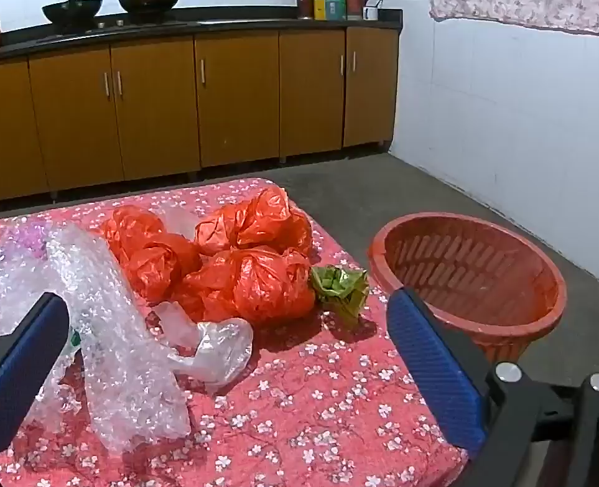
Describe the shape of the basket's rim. Round
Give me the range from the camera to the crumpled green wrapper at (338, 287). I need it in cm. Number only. 34.8
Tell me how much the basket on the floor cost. Can't tell from the photo.
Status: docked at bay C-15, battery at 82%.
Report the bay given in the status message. C-15
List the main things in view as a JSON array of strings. ["red plastic bags", "clear plastic bags", "crumpled green item", "flowered tablecloth", "red basket", "brown cabinets", "dark countertop", "blue gripper fingers"]
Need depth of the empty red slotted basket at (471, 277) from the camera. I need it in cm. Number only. 58.9
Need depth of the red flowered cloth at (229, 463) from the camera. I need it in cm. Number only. 24.0
